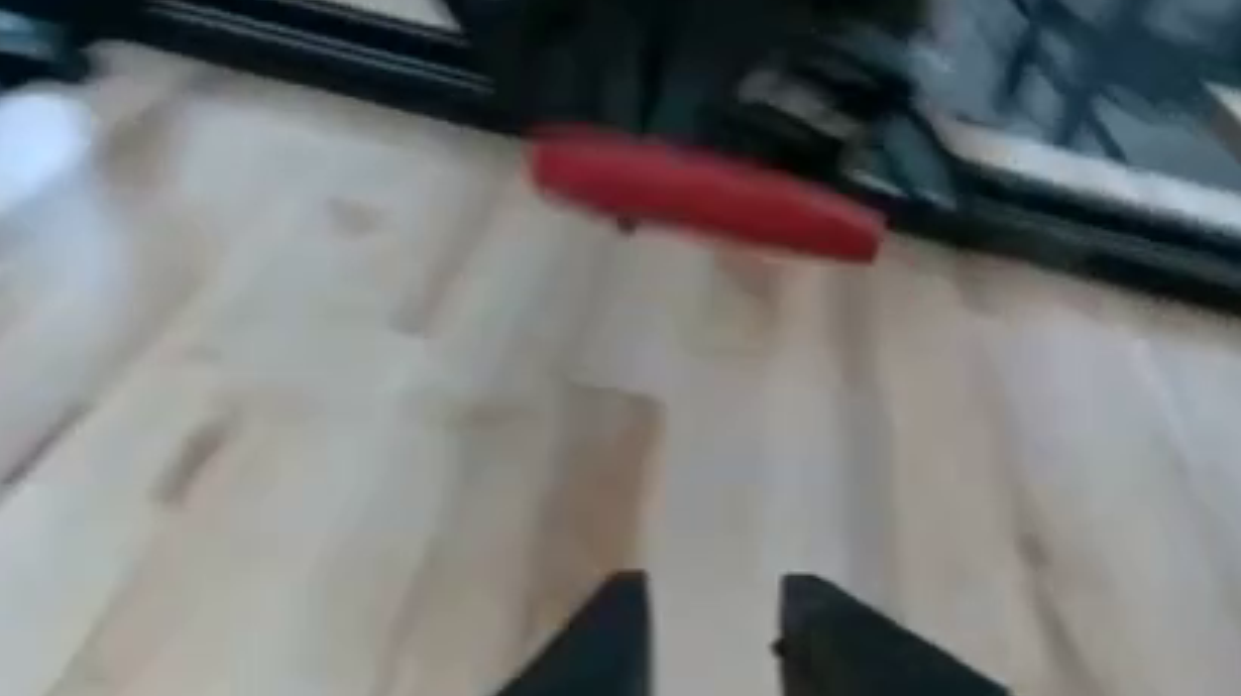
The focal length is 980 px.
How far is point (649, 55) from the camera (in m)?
0.26
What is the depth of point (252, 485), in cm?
29.7
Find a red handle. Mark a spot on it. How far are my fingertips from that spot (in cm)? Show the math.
Where the fingertips would meet: at (724, 619), depth ≈ 10.9 cm
Red handle: at (634, 177), depth ≈ 19.1 cm
Forward = object depth - fingertip depth = 19.1 - 10.9 = 8.2 cm
Right of the fingertips ≈ -1.0 cm
Down from the fingertips ≈ -7.2 cm
Total distance = √(forward² + right² + down²) = √(8.2² + (-1.0)² + (-7.2)²) = 11.0 cm
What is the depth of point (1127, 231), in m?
0.54
